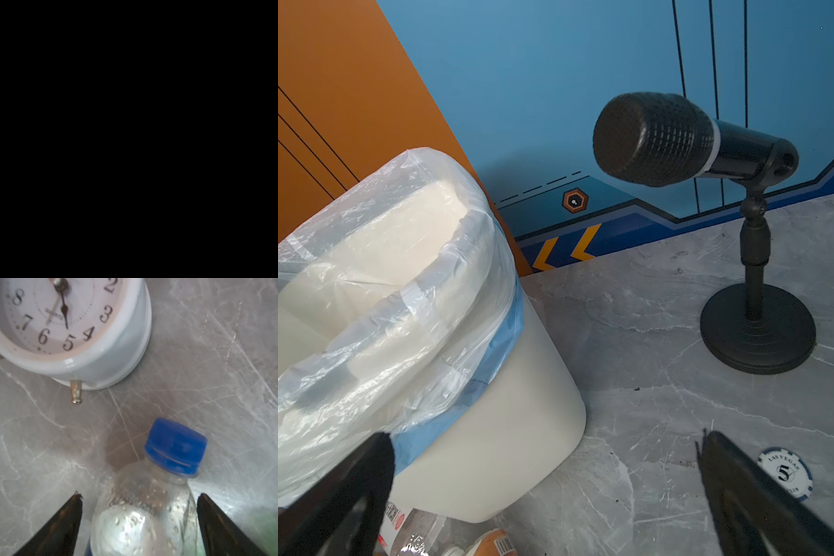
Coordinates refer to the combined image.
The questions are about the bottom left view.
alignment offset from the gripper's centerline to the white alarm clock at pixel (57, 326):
0.040 m left, 0.089 m up.
